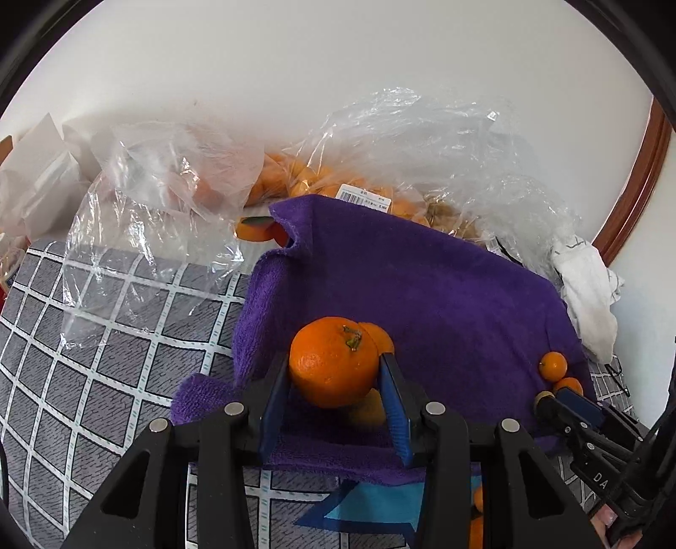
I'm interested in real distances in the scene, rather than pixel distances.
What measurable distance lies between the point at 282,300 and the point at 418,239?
155 millimetres

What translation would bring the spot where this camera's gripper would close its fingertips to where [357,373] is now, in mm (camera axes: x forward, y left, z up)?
(-35, -9, 4)

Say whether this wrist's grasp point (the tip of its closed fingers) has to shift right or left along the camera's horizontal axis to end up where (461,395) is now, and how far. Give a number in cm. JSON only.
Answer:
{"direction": "right", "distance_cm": 9.3}

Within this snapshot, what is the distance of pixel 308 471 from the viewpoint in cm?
10.2

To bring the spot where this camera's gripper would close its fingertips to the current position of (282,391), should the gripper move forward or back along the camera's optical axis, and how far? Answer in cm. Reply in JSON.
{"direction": "back", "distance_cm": 4.0}

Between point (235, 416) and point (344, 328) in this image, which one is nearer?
point (235, 416)

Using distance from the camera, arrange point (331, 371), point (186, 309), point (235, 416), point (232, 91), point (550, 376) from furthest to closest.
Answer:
point (232, 91) → point (550, 376) → point (186, 309) → point (331, 371) → point (235, 416)

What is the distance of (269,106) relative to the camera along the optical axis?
265 mm

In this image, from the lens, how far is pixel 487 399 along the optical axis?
0.164 metres

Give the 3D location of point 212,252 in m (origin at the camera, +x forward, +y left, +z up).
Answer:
(0.163, 0.084, 0.028)

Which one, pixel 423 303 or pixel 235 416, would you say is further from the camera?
pixel 423 303

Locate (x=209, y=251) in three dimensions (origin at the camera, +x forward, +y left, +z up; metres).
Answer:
(0.167, 0.088, 0.029)

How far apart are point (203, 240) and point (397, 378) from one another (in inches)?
6.32

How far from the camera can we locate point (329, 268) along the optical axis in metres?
0.213

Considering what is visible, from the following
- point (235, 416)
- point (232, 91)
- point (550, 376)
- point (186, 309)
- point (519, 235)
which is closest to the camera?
point (235, 416)

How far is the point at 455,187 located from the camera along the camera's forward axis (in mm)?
298

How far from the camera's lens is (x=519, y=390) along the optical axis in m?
0.175

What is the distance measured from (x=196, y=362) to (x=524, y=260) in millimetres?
381

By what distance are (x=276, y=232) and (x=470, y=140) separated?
279mm

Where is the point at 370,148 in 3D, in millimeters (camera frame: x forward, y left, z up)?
(270, -43, 170)

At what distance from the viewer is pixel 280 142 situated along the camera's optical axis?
0.288 meters

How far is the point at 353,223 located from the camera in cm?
22.8

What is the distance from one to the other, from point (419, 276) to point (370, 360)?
157 mm

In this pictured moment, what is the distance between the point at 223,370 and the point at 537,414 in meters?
0.238

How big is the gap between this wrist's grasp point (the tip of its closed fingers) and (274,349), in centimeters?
3.1

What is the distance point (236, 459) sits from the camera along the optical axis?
5.5 centimetres

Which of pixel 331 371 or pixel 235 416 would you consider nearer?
pixel 235 416
